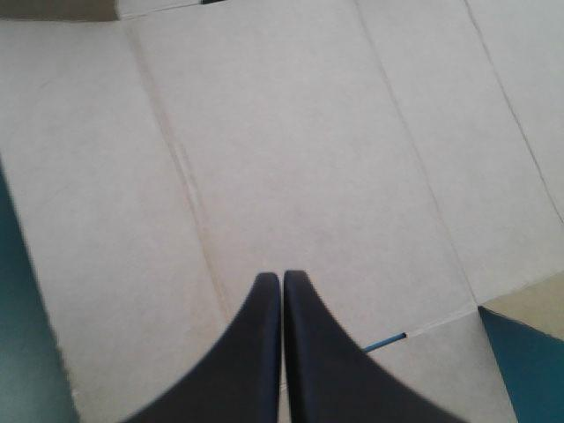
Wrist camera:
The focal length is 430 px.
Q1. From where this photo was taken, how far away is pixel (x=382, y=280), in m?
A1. 0.316 meters

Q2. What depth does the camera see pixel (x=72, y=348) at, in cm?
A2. 27.1 centimeters

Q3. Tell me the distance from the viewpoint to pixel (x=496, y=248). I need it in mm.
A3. 338 millimeters

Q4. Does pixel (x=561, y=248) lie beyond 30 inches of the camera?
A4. No

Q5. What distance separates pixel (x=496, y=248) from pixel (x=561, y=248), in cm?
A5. 5.7 centimeters

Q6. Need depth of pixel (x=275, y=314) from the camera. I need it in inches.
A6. 3.6 inches

